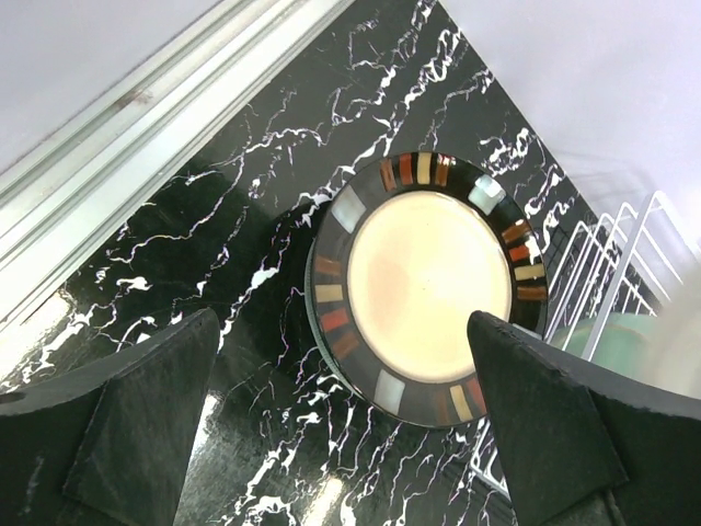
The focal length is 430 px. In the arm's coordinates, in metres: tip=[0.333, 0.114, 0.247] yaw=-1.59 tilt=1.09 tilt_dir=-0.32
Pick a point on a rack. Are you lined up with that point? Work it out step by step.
Rack: pixel (617, 276)
Where the gripper would land if it went straight down: (209, 324)
Gap right in the picture: about 0.404 m
Gap up in the picture: about 0.057 m
Picture right, in the arm's axes = (cos(yaw), sin(yaw)) = (cos(-1.59), sin(-1.59)) = (-0.019, -1.000)
Picture up, in the arm's axes = (-sin(yaw), cos(yaw)) = (1.000, -0.019)
Move = gap right * picture right + gap up * picture up = 0.404 * (-0.019, -1.000) + 0.057 * (1.000, -0.019) = (0.049, -0.405) m
Goal = tip + move = (0.333, 0.114) + (0.049, -0.405) = (0.382, -0.291) m
Length of the move = sqrt(0.049^2 + (-0.405)^2) = 0.408 m
Lined up (within 0.02 m)? 0.408 >= 0.02, so no
